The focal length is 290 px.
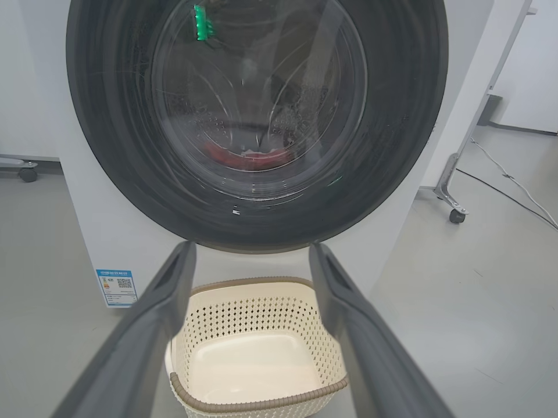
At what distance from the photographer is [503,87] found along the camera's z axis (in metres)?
2.728

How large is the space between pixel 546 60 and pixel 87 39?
368.2cm

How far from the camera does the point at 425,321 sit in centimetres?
70.4

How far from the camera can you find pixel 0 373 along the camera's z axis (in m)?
0.432

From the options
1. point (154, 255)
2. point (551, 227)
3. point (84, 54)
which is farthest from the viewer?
point (551, 227)

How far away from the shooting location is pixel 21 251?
0.692 m

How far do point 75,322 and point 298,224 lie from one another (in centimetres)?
51.2

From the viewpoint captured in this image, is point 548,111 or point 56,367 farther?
point 548,111

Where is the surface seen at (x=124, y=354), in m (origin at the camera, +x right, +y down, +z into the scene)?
(-0.035, 0.033, 0.059)

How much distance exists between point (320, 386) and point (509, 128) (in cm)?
350.4

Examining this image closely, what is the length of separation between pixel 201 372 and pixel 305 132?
0.473 metres

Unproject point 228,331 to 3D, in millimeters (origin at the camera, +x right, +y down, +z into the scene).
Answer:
(-103, 253, 561)

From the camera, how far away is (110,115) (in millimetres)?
351

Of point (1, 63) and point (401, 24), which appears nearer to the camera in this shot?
point (401, 24)

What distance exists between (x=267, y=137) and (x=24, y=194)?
38.75 inches

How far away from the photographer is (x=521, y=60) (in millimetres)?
2622

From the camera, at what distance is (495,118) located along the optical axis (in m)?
2.884

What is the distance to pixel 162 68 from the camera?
37.7cm

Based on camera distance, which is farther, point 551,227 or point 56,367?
point 551,227

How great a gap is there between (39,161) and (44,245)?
49.0cm

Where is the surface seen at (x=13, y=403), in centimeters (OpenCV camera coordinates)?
(-43.9, 32.1, 39.8)

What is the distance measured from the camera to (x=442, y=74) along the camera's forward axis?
1.205 feet

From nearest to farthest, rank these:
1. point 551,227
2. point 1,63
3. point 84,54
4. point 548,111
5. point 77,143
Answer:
point 84,54 → point 77,143 → point 1,63 → point 551,227 → point 548,111
